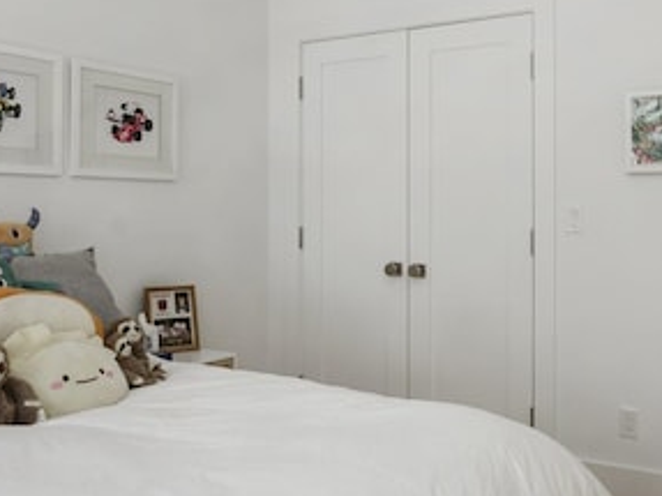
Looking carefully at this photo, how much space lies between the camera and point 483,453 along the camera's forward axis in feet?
5.69

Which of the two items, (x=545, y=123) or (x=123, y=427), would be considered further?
(x=545, y=123)

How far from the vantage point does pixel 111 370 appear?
7.50ft

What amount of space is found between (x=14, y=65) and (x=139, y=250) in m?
0.92

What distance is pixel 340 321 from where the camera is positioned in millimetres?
4029

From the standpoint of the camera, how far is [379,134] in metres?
3.85

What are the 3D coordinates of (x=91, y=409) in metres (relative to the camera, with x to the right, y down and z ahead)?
(-0.62, 0.42, 2.17)

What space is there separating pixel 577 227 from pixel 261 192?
1.65 m

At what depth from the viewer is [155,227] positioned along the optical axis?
3583 millimetres

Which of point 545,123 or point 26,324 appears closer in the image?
point 26,324

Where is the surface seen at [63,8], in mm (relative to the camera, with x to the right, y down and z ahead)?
(-1036, -936, 3145)

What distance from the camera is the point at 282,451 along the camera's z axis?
171 centimetres

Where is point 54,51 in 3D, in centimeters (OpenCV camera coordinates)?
(-106, -76, 312)

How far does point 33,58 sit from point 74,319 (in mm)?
1187

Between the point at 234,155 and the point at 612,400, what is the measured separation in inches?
81.9

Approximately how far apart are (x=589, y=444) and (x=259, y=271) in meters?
1.81

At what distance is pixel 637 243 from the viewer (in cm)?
316

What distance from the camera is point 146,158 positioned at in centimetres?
352

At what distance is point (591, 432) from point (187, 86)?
233cm

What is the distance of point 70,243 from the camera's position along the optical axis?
3.22 m

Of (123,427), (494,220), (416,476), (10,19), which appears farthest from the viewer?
(494,220)

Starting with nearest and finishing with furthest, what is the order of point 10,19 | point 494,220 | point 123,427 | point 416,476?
1. point 416,476
2. point 123,427
3. point 10,19
4. point 494,220

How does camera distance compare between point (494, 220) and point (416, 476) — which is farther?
point (494, 220)
